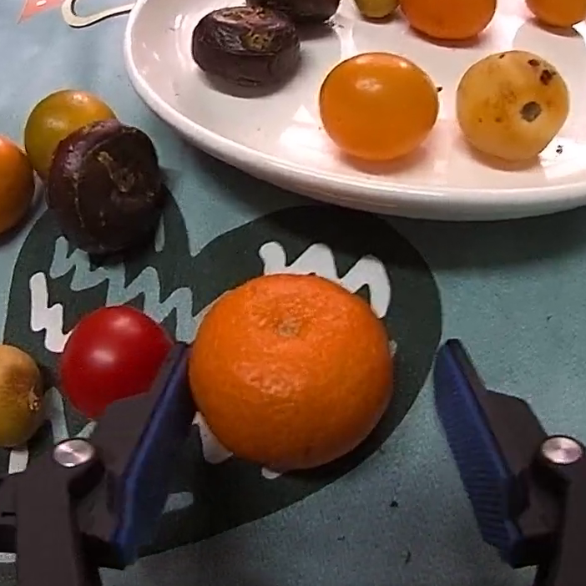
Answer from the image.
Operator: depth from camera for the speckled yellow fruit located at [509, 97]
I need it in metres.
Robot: Approximately 0.147 metres
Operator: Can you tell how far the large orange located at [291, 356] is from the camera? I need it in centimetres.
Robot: Approximately 9.9 centimetres
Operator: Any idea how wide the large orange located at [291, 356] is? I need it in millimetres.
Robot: Approximately 44 millimetres
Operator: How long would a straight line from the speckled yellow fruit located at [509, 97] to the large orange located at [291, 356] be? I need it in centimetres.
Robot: Approximately 10.3 centimetres
